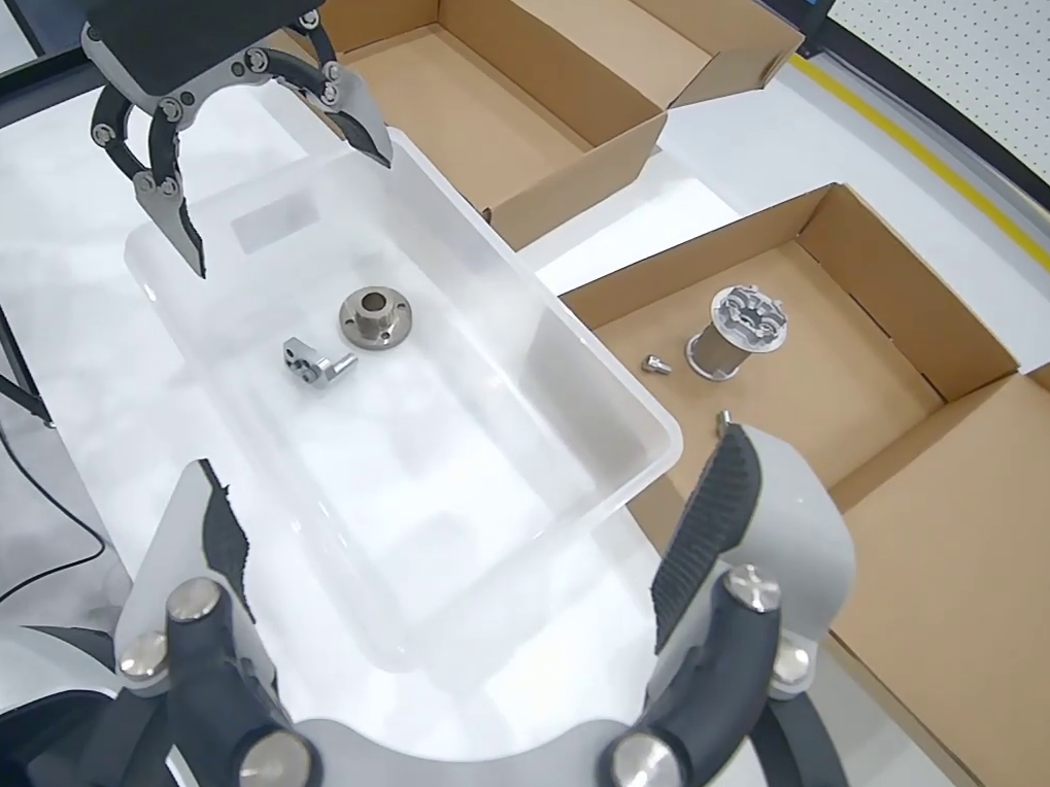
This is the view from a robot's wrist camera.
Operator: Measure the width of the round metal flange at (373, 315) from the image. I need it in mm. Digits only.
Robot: 56
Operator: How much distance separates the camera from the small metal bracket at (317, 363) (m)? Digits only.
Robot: 0.347
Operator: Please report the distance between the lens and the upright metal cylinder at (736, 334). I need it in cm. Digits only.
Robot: 35.0
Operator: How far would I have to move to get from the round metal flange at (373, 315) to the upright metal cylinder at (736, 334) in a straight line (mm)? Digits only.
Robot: 265
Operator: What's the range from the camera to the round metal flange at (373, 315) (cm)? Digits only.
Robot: 36.7
